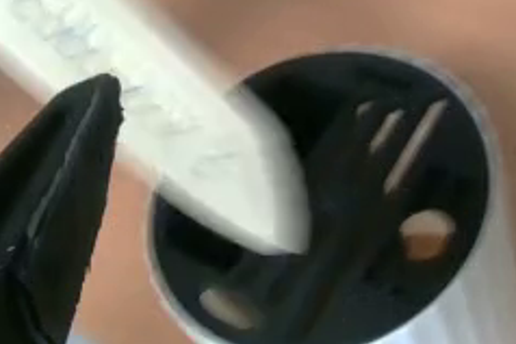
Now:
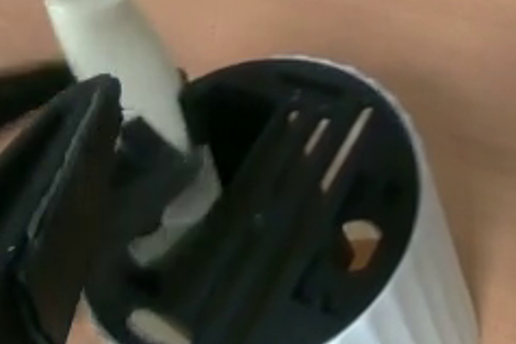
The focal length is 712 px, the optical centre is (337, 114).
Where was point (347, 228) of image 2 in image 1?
[418, 217]
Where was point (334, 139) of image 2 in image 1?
[404, 131]
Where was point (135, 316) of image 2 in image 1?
[206, 295]
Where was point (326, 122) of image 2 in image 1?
[396, 114]
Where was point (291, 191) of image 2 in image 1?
[360, 180]
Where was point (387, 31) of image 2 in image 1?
[429, 33]
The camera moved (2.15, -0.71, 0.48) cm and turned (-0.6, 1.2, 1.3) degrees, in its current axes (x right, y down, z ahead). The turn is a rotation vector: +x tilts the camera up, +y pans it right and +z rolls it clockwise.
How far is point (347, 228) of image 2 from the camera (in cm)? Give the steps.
In image 1: (418, 217)
Lens distortion: small
Without the rotation = (418, 217) rotated by (0.6, -1.2, -1.3) degrees = (405, 207)
Shift in x = 405 − 347 = 58 px
Pixels from centre = 405 − 337 = 68 px
Depth = (focal length × move right − pixels from centre × move ahead) ÷ shift = (712 × 2.15 − 68 × 0.48) ÷ 58 = (1530.8 − 32.64) ÷ 58 = 1498.16 ÷ 58 = 25.8 cm
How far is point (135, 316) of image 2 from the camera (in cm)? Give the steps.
In image 1: (206, 295)
Lens distortion: small
Without the rotation = (206, 295) rotated by (0.6, -1.2, -1.3) degrees = (195, 291)
Shift in x = 195 − 135 = 60 px
Pixels from centre = 195 − 337 = -142 px
Depth = (focal length × move right − pixels from centre × move ahead) ÷ shift = (712 × 2.15 − (-142) × 0.48) ÷ 60 = (1530.8 − (-68.16)) ÷ 60 = 1598.96 ÷ 60 = 26.6 cm
